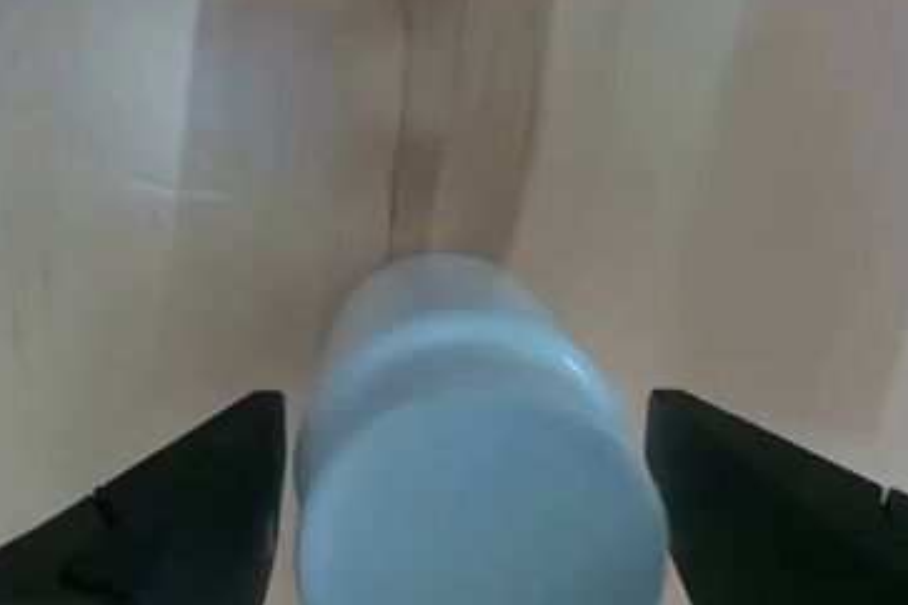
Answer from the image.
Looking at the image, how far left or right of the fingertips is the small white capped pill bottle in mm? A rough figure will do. 4 millimeters to the left
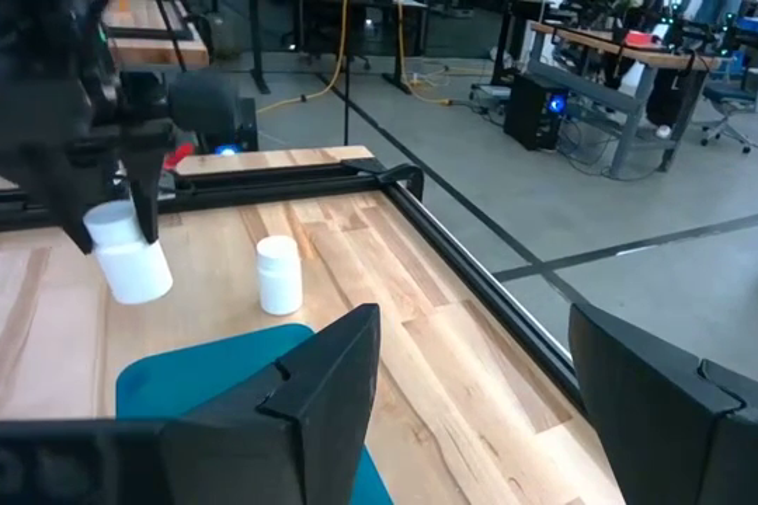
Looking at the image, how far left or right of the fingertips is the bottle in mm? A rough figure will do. 234 millimeters to the left
